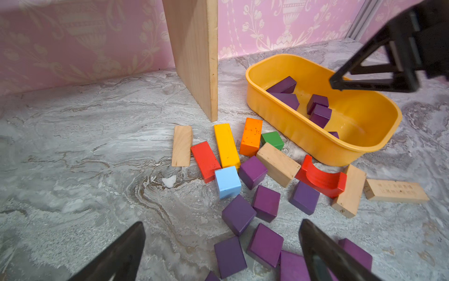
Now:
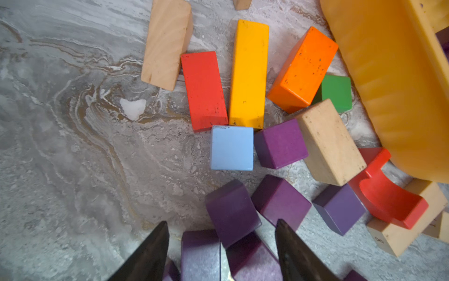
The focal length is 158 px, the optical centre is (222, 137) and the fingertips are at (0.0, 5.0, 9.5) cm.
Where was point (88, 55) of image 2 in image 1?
[143, 163]
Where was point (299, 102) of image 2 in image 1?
[253, 148]
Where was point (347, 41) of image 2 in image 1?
[267, 117]
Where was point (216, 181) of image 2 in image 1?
[225, 207]
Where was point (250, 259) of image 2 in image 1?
[256, 234]
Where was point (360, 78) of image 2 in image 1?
[281, 129]
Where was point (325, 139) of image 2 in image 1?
[272, 159]
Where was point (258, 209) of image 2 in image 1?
[252, 205]
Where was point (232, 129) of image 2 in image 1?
[224, 169]
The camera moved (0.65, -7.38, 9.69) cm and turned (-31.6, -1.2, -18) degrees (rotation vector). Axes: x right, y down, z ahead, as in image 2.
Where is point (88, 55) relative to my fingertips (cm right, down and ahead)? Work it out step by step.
Match in image 1: (143, 163)
Lens distortion: small
With the camera's turn undone = (143, 163) rotated by (31.6, 1.2, 18) degrees = (149, 45)
Shift in x = 149 − 88 = 61 px
Pixels from centre = 149 − 222 = -73 px
Depth = (focal length × move right − pixels from centre × move ahead) / shift = (158 × 0.65 − (-73) × 9.69) / 61 = (102.7 − (-707.37)) / 61 = 810.07 / 61 = 13.3 cm
Right of the camera ≈ -11.3 cm
Down from the camera ≈ -6.5 cm
Offset = (right, down, depth) − fingertips = (-11.3, -6.5, 13.3) − (0.0, 5.0, 9.5) = (-11.3, -11.5, 3.8) cm
Between the fingers? no
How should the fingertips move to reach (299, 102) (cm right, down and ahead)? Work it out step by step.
Match in image 1: (253, 148)
Lens distortion: small, but non-square pixels can throw off triangulation
Depth by eye ≈ 12.8 cm
Right of the camera = (x − centre x) × depth / focal length = (299 − 222) × 12.8 / 158 = 6.2 cm
Down from the camera = (y − centre y) × depth / focal length = (102 − 137) × 12.8 / 158 = -2.8 cm
Offset = (right, down, depth) − fingertips = (6.2, -2.8, 12.8) − (0.0, 5.0, 9.5) = (6.2, -7.8, 3.3) cm
Between the fingers? no
